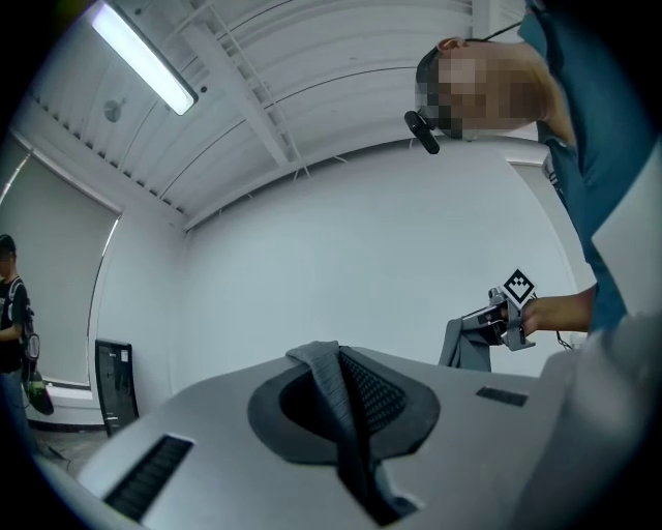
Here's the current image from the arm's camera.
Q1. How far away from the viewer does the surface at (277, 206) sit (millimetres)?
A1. 1428 mm.

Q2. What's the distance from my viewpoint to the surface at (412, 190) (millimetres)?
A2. 1044 mm.

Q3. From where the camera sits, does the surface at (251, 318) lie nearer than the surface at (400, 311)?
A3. No.

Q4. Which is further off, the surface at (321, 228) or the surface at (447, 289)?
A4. The surface at (321, 228).

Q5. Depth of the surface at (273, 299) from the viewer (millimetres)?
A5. 1077 mm.

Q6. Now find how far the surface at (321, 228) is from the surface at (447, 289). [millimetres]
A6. 940 mm.

